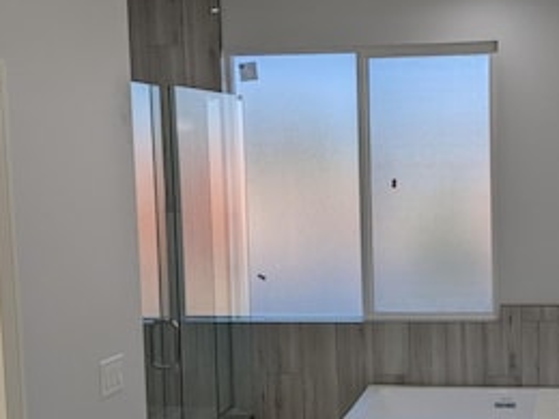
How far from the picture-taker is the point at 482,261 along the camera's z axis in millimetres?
5502

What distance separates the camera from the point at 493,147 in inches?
213

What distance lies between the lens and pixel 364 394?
17.9 ft

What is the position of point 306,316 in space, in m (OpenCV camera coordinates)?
(0.15, 0.60, 5.75)

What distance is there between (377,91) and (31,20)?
275 centimetres

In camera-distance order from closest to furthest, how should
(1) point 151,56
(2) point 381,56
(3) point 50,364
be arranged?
(3) point 50,364
(1) point 151,56
(2) point 381,56

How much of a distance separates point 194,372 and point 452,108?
196 cm

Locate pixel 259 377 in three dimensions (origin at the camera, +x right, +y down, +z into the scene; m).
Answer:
(-0.11, 0.95, 5.80)

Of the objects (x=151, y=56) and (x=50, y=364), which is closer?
(x=50, y=364)

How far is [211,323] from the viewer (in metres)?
5.24

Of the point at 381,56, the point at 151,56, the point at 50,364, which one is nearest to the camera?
the point at 50,364

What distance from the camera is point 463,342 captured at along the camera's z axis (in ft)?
18.0

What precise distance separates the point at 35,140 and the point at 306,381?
293cm

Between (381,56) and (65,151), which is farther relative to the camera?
(381,56)

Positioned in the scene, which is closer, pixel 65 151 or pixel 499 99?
pixel 65 151

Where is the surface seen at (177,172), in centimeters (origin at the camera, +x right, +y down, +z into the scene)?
(-46, -17, 487)

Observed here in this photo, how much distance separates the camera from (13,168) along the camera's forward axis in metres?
3.05

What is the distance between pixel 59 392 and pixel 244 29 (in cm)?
299

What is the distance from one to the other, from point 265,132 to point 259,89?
0.79 ft

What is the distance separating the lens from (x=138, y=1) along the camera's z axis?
15.8 feet

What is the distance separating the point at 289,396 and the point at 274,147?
1.40 meters

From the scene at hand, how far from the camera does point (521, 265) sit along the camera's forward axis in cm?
539

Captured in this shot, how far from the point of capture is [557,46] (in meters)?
5.29
